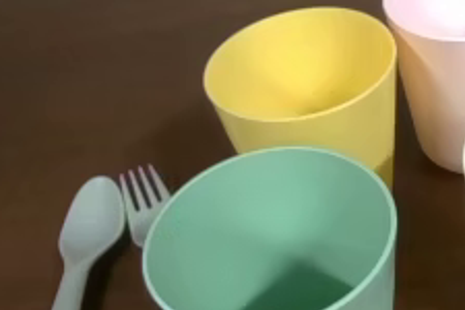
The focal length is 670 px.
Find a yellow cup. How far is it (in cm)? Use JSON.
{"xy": [300, 71], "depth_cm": 30.0}
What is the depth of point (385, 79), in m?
0.25
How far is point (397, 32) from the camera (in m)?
0.27
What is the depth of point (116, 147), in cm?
38.8
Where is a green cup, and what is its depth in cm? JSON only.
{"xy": [267, 259], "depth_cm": 25.6}
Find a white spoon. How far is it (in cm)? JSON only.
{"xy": [94, 224], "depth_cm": 33.1}
